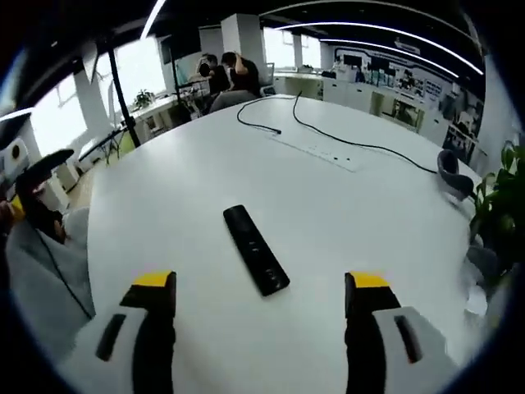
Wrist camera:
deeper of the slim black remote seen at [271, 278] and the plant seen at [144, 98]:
the plant
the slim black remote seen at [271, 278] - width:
0.036 m
